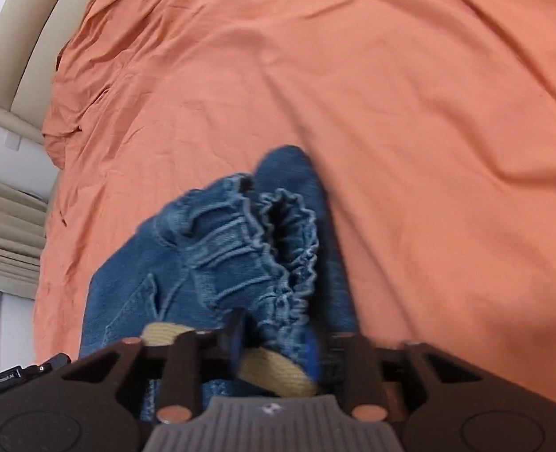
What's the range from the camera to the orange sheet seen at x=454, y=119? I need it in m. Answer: Approximately 0.155 metres.
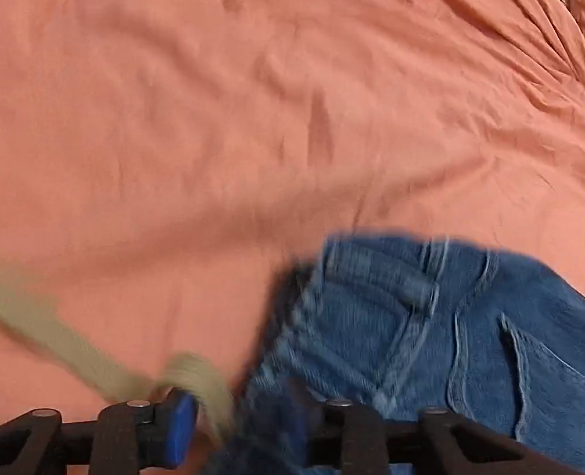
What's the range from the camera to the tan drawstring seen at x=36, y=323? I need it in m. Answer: Approximately 0.174 metres.
